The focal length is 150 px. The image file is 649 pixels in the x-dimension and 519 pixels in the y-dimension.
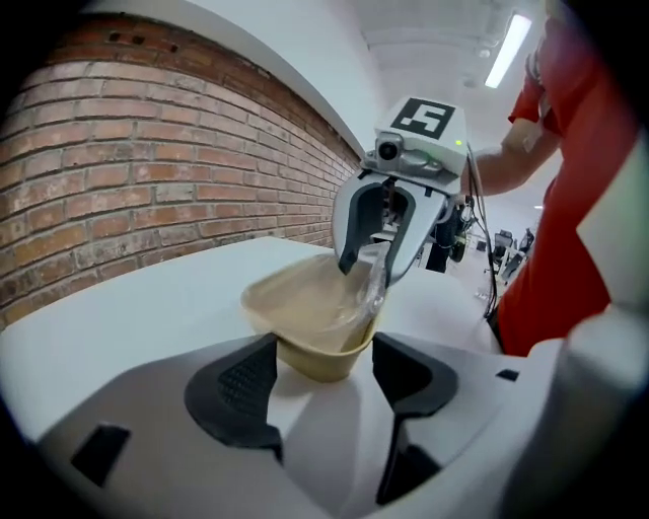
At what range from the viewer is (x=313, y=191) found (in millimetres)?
940

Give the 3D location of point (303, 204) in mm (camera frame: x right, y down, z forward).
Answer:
(-126, -328, 880)

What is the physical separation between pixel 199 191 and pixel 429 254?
4.551 feet

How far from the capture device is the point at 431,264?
1038 millimetres

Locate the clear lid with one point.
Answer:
(368, 289)

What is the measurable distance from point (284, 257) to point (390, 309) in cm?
26.4

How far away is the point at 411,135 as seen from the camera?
0.347 feet

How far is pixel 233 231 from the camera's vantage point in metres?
0.525

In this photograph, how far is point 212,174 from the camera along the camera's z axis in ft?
1.295

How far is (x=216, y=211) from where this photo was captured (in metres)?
0.445

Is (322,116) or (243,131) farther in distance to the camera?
(322,116)

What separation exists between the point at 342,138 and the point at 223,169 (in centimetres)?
108.1

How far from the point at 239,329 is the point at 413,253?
183 millimetres

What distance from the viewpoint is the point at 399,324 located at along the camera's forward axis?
177 millimetres

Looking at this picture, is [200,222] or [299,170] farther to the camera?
[299,170]

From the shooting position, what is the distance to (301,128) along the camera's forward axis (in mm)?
681

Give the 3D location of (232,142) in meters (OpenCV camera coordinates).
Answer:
(-0.324, -0.411, 0.414)

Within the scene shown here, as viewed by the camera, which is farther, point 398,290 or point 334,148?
point 334,148

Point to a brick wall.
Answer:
(152, 173)
